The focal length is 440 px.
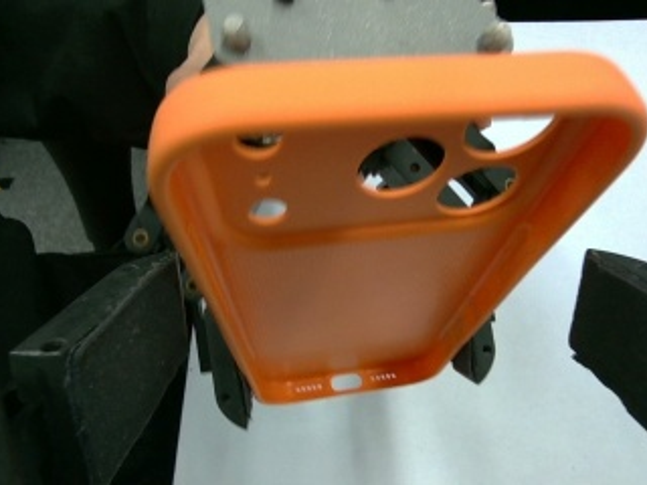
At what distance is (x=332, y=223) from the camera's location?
0.241 feet

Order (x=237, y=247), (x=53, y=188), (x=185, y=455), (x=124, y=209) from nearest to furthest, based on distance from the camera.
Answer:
1. (x=237, y=247)
2. (x=185, y=455)
3. (x=124, y=209)
4. (x=53, y=188)

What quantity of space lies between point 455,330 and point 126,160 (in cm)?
44.8

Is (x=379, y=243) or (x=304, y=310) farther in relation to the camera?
(x=304, y=310)

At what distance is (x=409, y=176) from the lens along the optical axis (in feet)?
0.436

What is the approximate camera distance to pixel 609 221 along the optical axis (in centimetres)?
31.6

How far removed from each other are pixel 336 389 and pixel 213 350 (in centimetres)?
6.3

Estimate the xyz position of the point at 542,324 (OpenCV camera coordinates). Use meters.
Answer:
(0.134, 0.050, 0.263)

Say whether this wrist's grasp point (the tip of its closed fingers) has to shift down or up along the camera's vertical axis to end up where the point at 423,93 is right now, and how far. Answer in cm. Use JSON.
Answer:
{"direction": "up", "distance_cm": 2.2}

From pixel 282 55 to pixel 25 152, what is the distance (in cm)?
151.5

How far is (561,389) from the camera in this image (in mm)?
238

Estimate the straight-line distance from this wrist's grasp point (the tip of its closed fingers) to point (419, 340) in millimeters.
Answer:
47

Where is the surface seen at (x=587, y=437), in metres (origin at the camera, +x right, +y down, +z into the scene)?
(0.137, 0.101, 0.222)

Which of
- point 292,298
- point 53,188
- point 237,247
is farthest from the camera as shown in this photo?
point 53,188

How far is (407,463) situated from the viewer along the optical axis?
21.5 centimetres

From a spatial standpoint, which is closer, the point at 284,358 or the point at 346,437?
the point at 284,358

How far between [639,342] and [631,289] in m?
0.010

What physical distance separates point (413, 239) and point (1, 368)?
0.917 feet

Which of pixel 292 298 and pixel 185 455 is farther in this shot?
pixel 185 455

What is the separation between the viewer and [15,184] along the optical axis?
1.223 meters

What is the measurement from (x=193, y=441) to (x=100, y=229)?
36.7cm

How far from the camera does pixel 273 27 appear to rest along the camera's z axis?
76 mm

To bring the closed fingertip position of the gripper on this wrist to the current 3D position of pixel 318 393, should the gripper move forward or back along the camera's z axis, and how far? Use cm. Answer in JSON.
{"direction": "forward", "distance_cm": 5.6}

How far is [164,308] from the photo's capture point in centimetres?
10.1

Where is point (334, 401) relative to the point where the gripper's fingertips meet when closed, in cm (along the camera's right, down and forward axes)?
(-0.7, 7.8, 12.3)

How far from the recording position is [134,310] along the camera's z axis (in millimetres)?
88

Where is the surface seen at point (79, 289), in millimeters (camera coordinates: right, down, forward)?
(-194, 38, 356)
